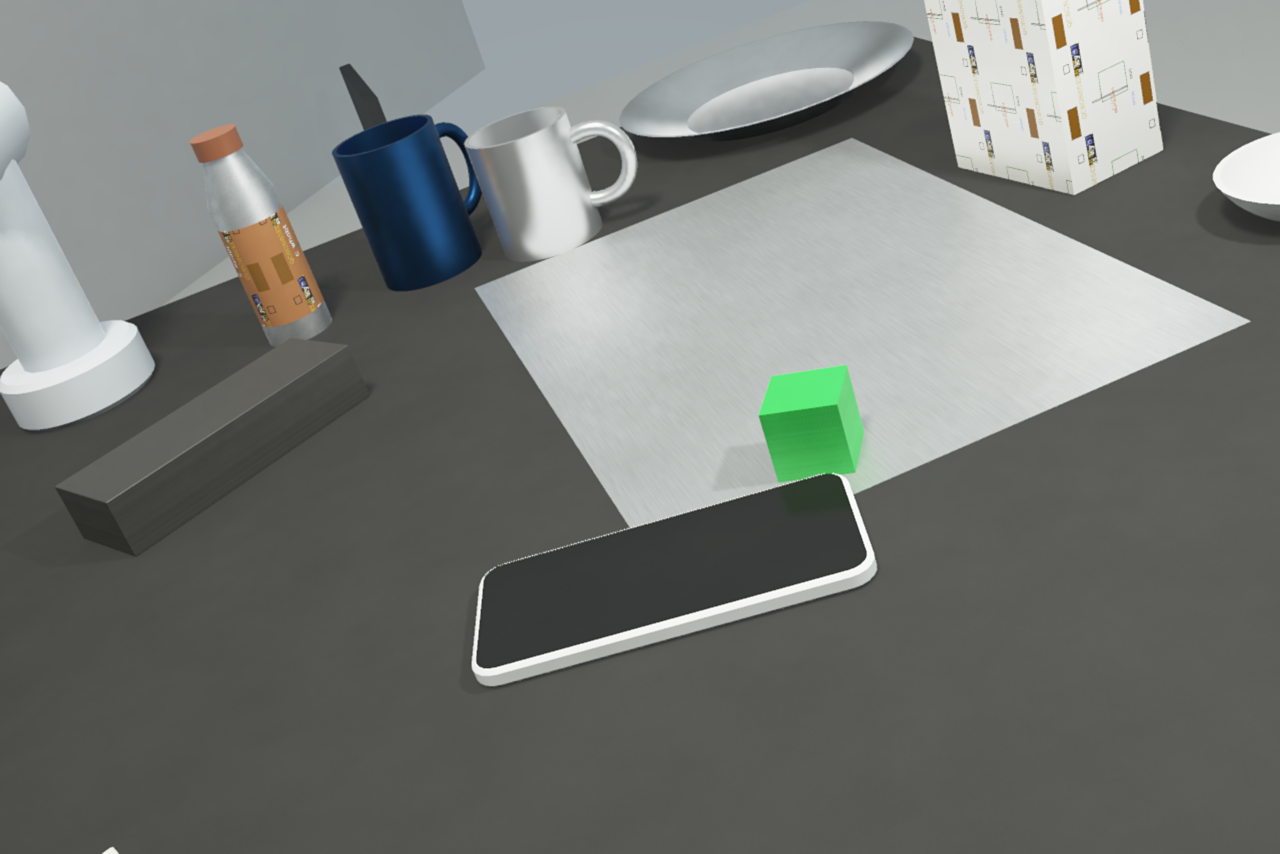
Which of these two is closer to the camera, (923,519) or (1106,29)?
(923,519)

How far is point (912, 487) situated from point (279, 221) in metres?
0.505

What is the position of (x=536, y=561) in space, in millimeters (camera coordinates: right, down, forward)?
(-43, 56, 598)

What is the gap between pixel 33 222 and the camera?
2.985 ft

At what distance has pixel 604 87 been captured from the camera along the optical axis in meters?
5.170

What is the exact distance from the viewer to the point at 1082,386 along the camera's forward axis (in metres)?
0.606

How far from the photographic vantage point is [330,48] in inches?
204.40

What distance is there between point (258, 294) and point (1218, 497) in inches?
24.57

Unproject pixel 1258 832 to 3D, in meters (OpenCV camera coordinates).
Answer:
(0.164, 0.108, 0.384)

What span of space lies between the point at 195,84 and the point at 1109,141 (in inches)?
168.55

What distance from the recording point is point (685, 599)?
54.2cm

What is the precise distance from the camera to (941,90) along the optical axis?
100.4 cm

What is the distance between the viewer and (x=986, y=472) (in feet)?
1.876

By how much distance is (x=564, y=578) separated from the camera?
1.904 ft

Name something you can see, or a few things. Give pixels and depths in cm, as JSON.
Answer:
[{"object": "mug", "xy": [411, 200], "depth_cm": 93.9}, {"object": "plate", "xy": [767, 83], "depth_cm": 113.5}]

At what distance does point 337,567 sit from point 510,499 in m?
0.085

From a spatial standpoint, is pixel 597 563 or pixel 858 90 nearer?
pixel 597 563

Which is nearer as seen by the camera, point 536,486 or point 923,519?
point 923,519
